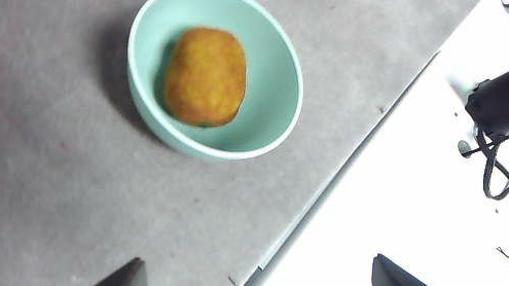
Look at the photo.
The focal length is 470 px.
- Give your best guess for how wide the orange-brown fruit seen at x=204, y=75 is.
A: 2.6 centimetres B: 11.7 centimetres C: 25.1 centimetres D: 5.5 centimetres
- D
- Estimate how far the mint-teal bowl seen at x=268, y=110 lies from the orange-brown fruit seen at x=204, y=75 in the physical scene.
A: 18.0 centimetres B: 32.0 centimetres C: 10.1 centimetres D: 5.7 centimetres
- D
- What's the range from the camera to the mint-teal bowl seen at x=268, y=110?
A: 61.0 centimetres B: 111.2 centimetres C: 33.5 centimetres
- C
